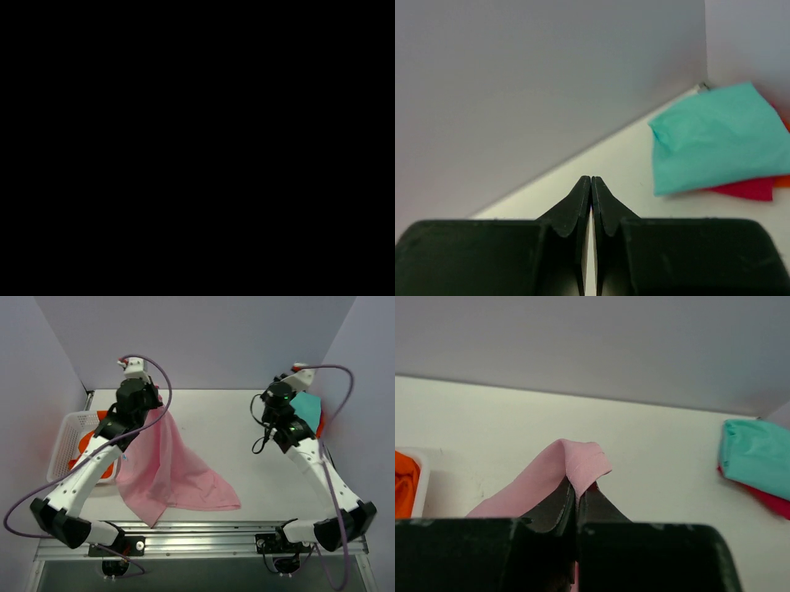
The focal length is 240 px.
The z-distance from the camera to the teal t-shirt at (x=715, y=139) is 467 mm.
The camera is separated from the surface at (x=546, y=59) by 471 mm.
The range from the camera to the surface at (x=550, y=44) is 453 mm.
From where the picture was taken, the surface at (x=446, y=118) is about 478 mm away.
From the lens, the surface at (x=756, y=132) is about 431 mm away.
The range from the camera to the surface at (x=754, y=53) is 466 mm.
The depth of the surface at (x=419, y=97) is 433 mm.
